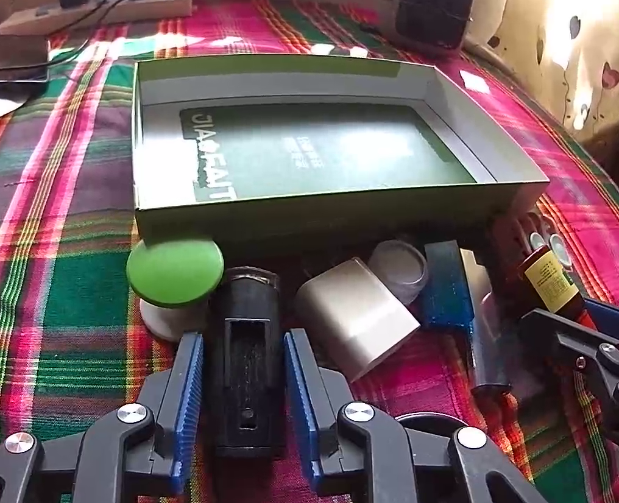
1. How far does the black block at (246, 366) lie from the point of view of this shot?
10.8 cm.
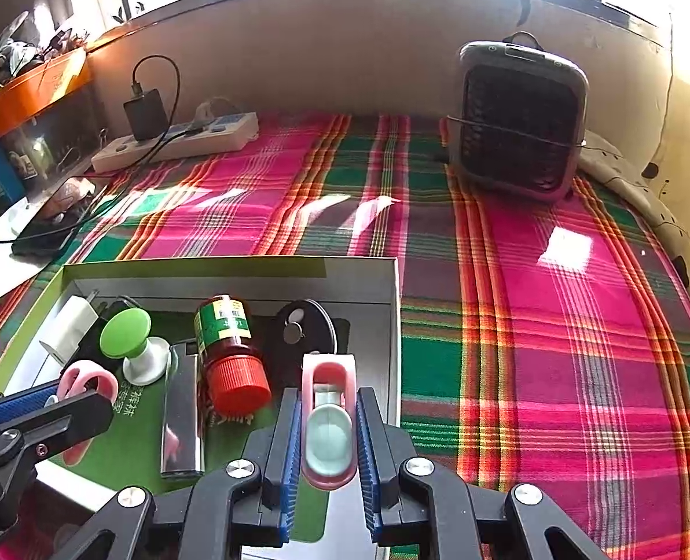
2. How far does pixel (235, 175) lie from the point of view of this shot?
34.5 cm.
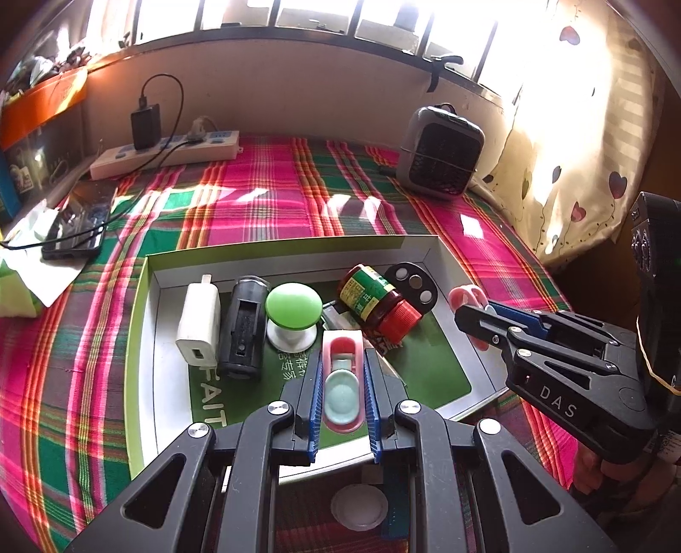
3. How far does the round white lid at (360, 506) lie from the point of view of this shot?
9.8 cm.
